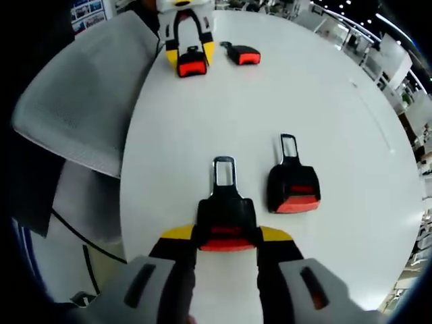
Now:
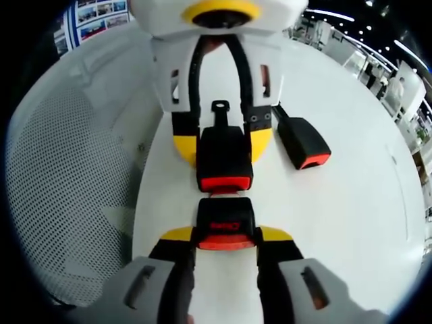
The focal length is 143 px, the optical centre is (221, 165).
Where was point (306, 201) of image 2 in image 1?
[246, 76]
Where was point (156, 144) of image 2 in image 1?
[152, 70]
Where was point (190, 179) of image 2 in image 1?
[172, 76]
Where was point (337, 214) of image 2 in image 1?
[277, 84]
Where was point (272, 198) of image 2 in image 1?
[222, 75]
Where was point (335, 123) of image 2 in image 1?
[278, 52]
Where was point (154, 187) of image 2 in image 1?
[151, 84]
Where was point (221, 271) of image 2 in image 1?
[190, 106]
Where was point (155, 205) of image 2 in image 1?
[152, 89]
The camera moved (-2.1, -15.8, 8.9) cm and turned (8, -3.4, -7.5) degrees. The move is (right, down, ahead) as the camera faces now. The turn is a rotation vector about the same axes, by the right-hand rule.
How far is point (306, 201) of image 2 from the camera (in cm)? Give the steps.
In image 1: (246, 76)
Lens distortion: too large to triangulate
Depth by eye ≈ 14.0 cm
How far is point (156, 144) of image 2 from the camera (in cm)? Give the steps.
In image 1: (152, 70)
Lens distortion: too large to triangulate
Depth by eye ≈ 17.8 cm
